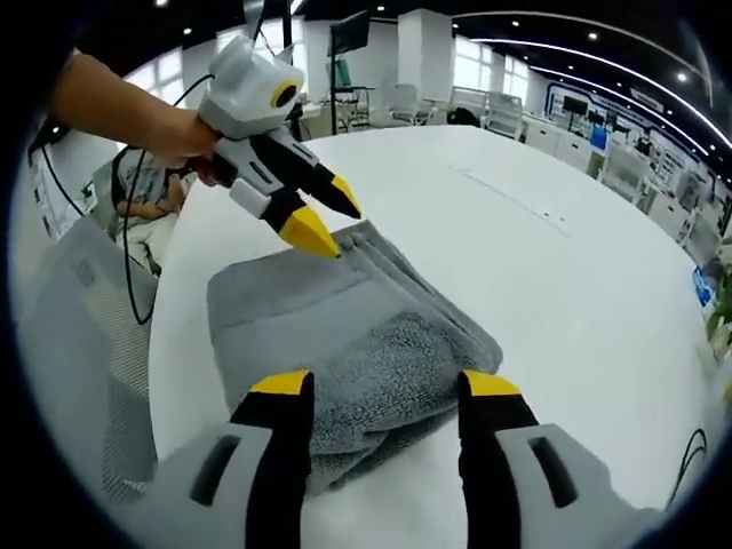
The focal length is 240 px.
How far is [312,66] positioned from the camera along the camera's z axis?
3017mm

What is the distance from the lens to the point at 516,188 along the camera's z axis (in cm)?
42.0

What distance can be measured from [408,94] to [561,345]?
12.047 ft

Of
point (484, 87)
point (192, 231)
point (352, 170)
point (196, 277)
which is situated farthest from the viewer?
point (484, 87)

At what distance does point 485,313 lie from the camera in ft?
0.676

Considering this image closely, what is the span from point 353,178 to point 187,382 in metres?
0.413

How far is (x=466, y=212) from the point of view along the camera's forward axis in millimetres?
338

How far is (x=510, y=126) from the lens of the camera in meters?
2.071

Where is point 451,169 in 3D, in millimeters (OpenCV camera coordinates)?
(159, -212, 472)

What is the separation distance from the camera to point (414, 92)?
8.930ft

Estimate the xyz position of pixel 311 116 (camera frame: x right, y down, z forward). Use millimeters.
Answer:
(-591, -1377, 1808)

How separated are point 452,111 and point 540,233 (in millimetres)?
2601

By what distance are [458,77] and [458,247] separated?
5646mm

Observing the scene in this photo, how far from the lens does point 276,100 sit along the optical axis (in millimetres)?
141

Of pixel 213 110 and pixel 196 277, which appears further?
pixel 196 277

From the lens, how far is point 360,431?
105mm

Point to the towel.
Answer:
[343,326]

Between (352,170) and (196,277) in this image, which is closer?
(196,277)

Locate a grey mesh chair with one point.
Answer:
(80, 343)
